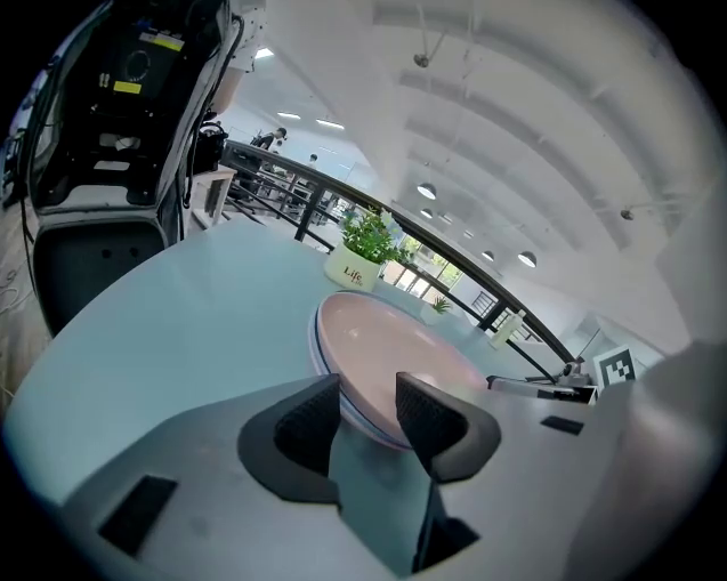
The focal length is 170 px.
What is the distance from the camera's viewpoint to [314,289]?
29.9cm

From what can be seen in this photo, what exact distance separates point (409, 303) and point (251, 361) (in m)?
0.452

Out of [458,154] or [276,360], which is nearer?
[276,360]

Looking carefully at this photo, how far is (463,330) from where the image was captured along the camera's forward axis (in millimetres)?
611

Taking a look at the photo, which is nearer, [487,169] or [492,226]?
[487,169]

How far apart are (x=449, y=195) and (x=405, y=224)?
581.1 centimetres

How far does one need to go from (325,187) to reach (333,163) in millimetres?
5193

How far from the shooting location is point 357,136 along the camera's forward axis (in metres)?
2.774

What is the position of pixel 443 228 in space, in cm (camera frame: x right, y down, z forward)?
(320.2, -248.8, 632.3)

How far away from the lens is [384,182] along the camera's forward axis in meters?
5.209

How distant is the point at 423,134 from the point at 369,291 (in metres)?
5.121

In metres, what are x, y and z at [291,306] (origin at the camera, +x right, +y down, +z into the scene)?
(-0.100, 0.022, 0.230)

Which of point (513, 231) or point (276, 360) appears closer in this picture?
point (276, 360)

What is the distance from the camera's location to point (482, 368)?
1.322 ft

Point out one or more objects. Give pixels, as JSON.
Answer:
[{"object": "stacked rims", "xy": [347, 393]}]

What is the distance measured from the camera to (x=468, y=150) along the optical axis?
9.668 feet

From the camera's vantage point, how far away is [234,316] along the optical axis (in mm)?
164

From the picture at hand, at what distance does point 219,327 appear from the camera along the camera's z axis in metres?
0.143
